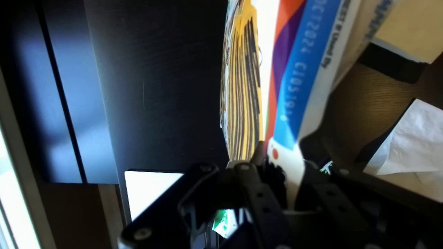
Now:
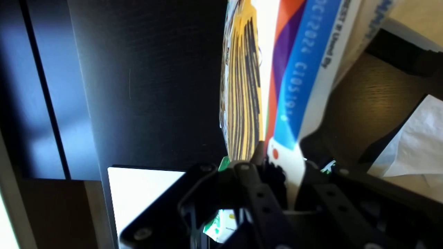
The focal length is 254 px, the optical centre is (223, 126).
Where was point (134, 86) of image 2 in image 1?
[147, 98]
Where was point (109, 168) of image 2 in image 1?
[126, 172]
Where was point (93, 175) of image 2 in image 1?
[109, 179]
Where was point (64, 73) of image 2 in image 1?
[80, 84]
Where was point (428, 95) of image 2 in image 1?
[416, 99]
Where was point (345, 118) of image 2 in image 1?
[340, 122]
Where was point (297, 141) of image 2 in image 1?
moved
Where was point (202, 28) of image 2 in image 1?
[208, 44]
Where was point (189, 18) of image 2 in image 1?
[195, 36]
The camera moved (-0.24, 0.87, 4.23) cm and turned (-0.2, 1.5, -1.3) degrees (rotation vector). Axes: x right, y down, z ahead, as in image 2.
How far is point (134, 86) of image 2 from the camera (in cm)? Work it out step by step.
In image 1: (147, 98)
Lens distortion: small
Without the rotation = (147, 98) rotated by (0.2, -1.5, 1.3) degrees = (140, 95)
Shift in y = 95 - 86 = 9 px, too small to triangulate
Depth by eye ~ 42.9 cm
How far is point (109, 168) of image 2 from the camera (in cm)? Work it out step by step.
In image 1: (126, 172)
Lens distortion: small
Without the rotation = (126, 172) rotated by (0.2, -1.5, 1.3) degrees = (117, 169)
Shift in x = 117 - 109 = 8 px, too small to triangulate
Depth by eye ~ 48.8 cm
